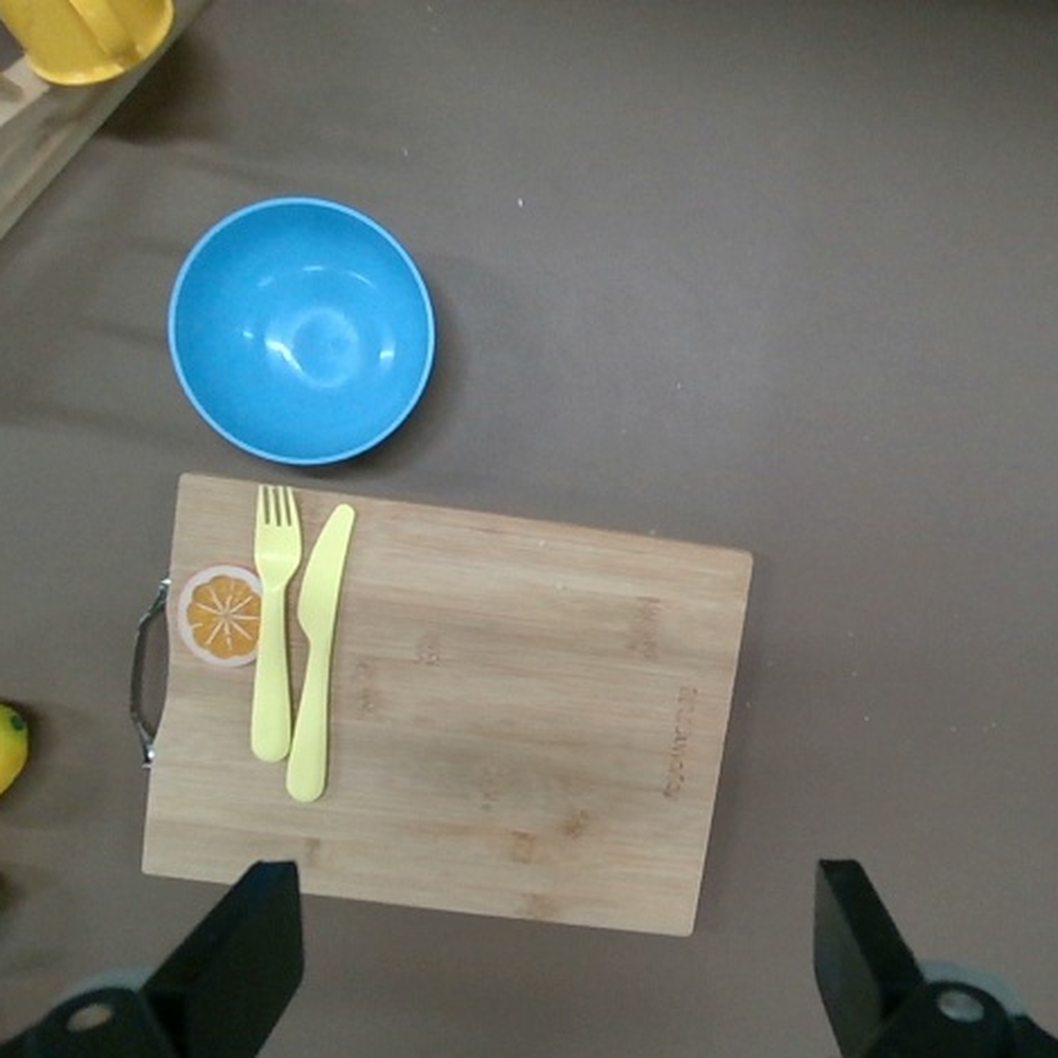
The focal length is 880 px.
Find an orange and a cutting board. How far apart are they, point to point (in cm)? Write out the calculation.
Orange: at (219, 602), depth ≈ 49.5 cm
Cutting board: at (534, 669), depth ≈ 51.0 cm
Offset in the image plane ≈ 18.3 cm
Depth offset = 51.0 - 49.5 = 1.5 cm
Total distance = sqrt(offset in the image plane^2 + depth offset^2) = sqrt(18.3^2 + 1.5^2) = 18.4 cm
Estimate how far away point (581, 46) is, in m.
0.492
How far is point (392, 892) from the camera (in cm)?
52.0
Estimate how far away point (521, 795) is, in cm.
51.7
